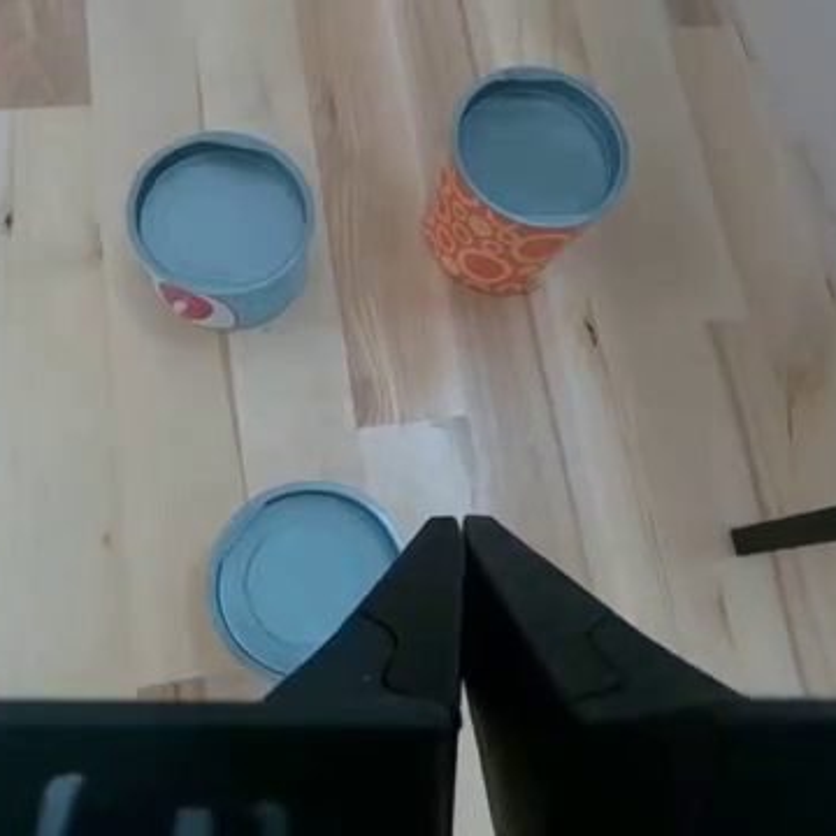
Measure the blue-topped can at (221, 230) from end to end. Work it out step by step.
Actual span: about 7.0 cm
Edge pixels: (221, 133), (221, 328)
Span in pixels = 328 - 133 = 195 px
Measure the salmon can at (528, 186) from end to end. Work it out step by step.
Actual span: about 8.3 cm
Edge pixels: (497, 292), (563, 72)
Span in pixels = sqrt((563 - 497)^2 + (292 - 72)^2) = 230 px
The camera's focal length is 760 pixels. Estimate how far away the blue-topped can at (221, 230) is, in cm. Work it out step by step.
Depth = focal length * actual span / span in pixels = 760 * 7.0 / 195 = 27.3 cm
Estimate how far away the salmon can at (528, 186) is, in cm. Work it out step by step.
Depth = focal length * actual span / span in pixels = 760 * 8.3 / 230 = 27.4 cm
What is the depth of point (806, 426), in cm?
31.4
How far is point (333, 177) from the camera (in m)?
0.313
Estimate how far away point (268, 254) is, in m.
0.272
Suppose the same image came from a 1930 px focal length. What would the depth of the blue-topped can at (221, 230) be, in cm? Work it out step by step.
Depth = focal length * actual span / span in pixels = 1930 * 7.0 / 195 = 69.3 cm
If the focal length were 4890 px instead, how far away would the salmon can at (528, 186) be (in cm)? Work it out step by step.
Depth = focal length * actual span / span in pixels = 4890 * 8.3 / 230 = 176.5 cm
